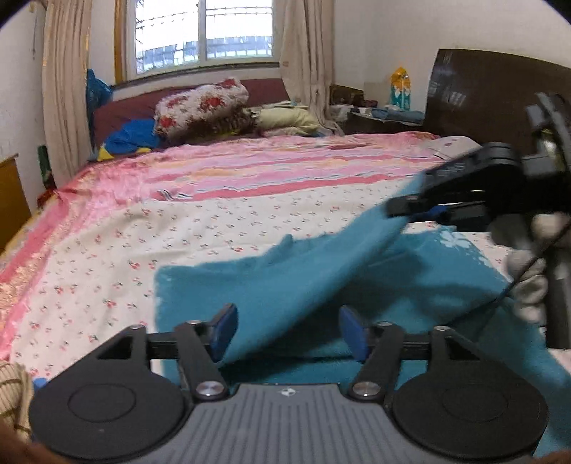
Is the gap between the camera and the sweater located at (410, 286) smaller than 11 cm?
No
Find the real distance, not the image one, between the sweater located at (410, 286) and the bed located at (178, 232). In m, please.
Just about 0.364 m.
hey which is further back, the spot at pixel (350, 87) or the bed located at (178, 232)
The spot at pixel (350, 87) is more distant.
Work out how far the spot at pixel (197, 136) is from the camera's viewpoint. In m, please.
I'd estimate 1.429 m.
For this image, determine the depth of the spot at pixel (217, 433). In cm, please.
It's 4.5 cm away.
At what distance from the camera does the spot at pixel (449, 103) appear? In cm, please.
The spot at pixel (449, 103) sits about 115.1 cm away.
